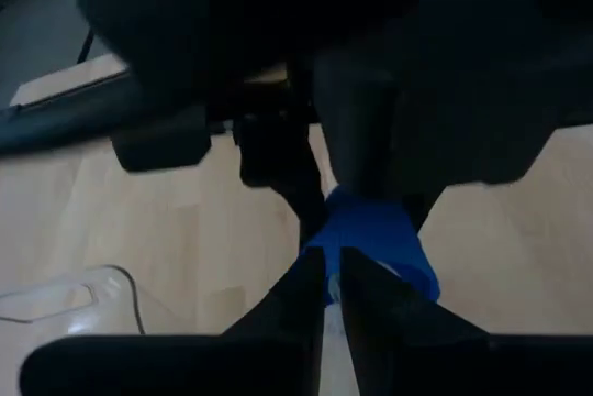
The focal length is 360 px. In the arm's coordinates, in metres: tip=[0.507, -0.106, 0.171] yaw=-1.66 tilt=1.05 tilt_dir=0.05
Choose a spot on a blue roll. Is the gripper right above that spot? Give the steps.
Blue roll: at (379, 244)
Going straight down, the gripper lands at: (374, 384)
Offset right in the image ~ 0.016 m
Offset up in the image ~ 0.017 m
Image right, in the arm's axes = (cos(yaw), sin(yaw)) = (cos(-1.66), sin(-1.66)) = (-0.089, -0.996)
Image up, in the arm's axes = (-sin(yaw), cos(yaw)) = (0.996, -0.089)
Move = offset right * image right + offset up * image up = 0.016 * (-0.089, -0.996) + 0.017 * (0.996, -0.089) = (0.016, -0.017) m
Goal = tip + move = (0.507, -0.106) + (0.016, -0.017) = (0.523, -0.123) m
Length of the move = sqrt(0.016**2 + (-0.017)**2) = 0.023 m
Lined up (within 0.02 m)? 0.023 >= 0.02, so no
